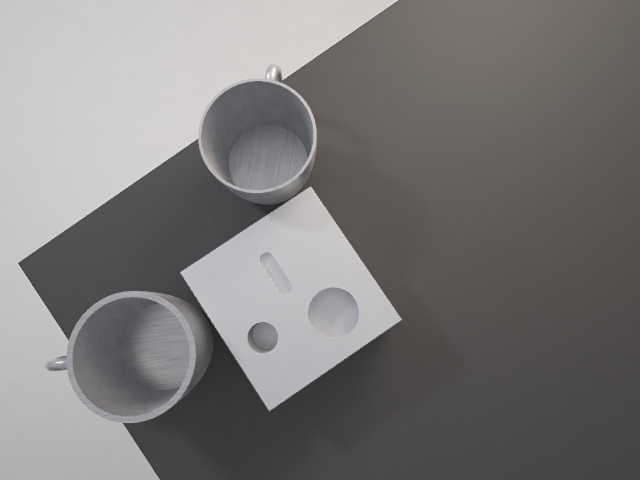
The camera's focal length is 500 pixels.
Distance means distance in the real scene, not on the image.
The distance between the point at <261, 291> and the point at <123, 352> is 15.2 cm.
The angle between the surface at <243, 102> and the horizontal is 87°.
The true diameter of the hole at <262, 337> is 2.5 cm.
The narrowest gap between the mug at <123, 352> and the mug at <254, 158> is 9.9 cm.
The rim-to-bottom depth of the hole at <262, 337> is 3.4 cm.
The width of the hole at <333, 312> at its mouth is 4.1 cm.
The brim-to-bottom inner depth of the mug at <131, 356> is 8.3 cm.
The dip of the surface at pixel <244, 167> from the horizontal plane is 0°.
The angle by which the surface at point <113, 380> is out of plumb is 4°.
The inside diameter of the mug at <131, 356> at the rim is 8.8 cm.
